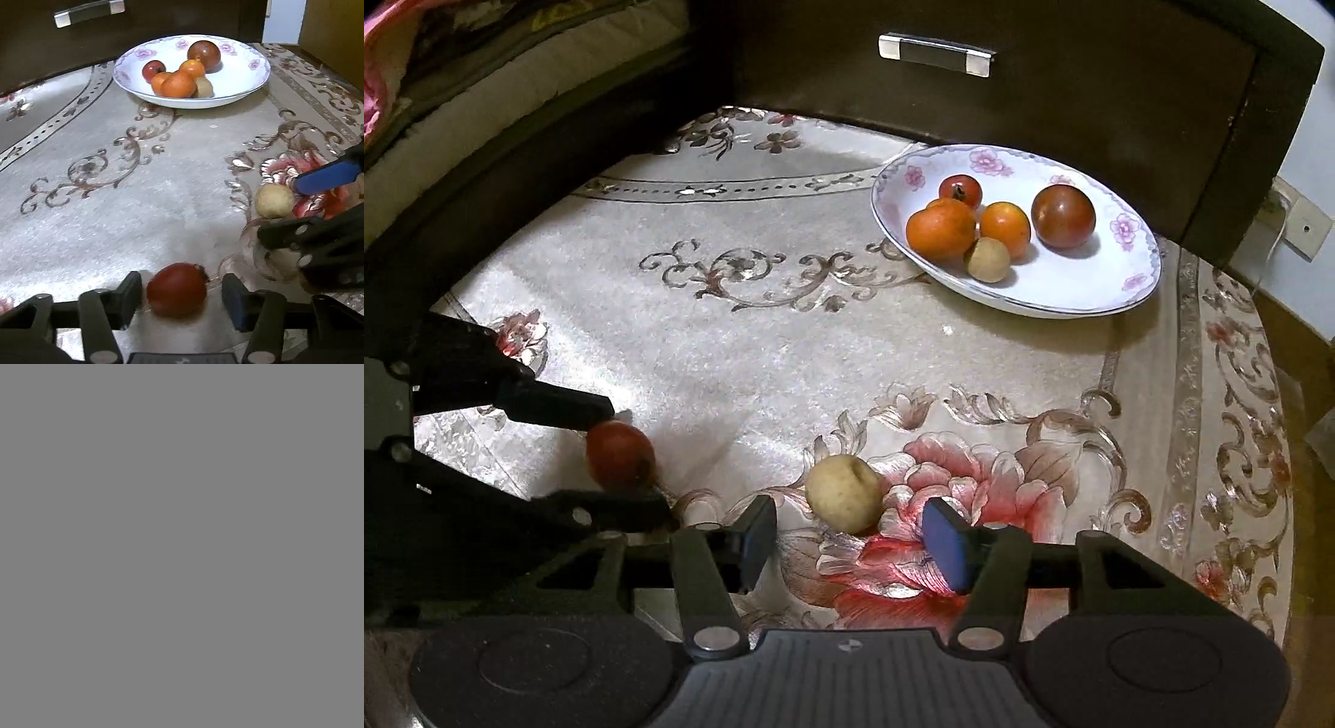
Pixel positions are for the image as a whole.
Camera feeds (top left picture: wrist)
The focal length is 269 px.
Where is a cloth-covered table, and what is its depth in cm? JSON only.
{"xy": [108, 218], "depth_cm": 19.4}
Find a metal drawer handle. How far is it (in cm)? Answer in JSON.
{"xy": [89, 12], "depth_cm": 24.6}
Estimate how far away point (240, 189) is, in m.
0.206
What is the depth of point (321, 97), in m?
0.280
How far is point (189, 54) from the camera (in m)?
0.279
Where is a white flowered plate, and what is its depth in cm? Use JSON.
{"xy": [238, 85], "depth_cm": 27.8}
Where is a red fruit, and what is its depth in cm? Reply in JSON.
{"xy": [177, 289], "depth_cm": 13.6}
